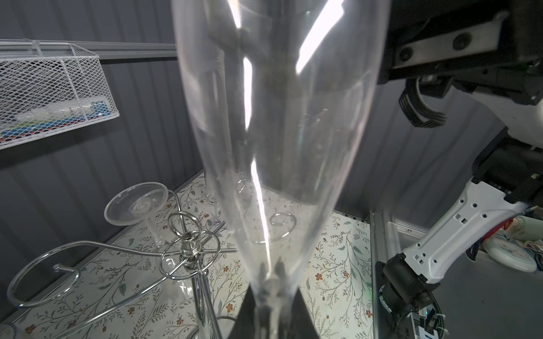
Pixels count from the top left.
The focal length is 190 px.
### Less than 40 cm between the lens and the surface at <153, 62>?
No.

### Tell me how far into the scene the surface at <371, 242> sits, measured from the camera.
Around 61.2 cm.

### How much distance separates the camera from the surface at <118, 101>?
Around 50.8 cm.

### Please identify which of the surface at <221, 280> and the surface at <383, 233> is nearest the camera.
The surface at <221, 280>.

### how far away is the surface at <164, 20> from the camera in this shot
Around 56.4 cm.

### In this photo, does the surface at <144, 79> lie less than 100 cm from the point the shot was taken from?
Yes.

